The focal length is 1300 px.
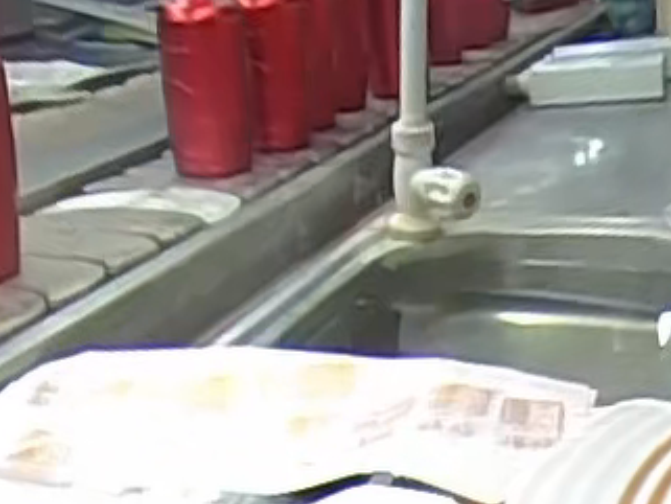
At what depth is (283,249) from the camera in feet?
3.749

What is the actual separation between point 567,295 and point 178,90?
0.456m

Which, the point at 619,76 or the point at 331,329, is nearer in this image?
the point at 331,329

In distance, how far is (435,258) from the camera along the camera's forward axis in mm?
1115

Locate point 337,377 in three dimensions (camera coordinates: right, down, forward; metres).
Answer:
(0.001, 0.070, 0.716)

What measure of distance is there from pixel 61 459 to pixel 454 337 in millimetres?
431

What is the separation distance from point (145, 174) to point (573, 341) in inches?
20.73

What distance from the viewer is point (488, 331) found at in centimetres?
102.0

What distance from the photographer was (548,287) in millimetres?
1137

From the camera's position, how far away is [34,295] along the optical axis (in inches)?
36.35

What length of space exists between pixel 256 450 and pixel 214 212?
0.530 meters

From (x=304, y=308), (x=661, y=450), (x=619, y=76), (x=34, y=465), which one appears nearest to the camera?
(x=661, y=450)

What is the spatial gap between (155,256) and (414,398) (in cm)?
37.5

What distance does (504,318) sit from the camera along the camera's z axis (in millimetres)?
1021

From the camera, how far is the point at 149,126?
5.809ft

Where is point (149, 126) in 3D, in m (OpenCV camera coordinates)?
(-0.251, -0.169, 1.771)

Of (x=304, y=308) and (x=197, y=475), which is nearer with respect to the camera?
(x=197, y=475)

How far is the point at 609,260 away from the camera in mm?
1084

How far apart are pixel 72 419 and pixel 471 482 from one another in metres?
0.243

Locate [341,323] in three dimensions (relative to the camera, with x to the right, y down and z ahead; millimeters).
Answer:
(5, 57, 1038)

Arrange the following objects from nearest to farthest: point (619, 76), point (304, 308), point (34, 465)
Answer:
1. point (34, 465)
2. point (304, 308)
3. point (619, 76)

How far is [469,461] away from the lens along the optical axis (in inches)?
24.43
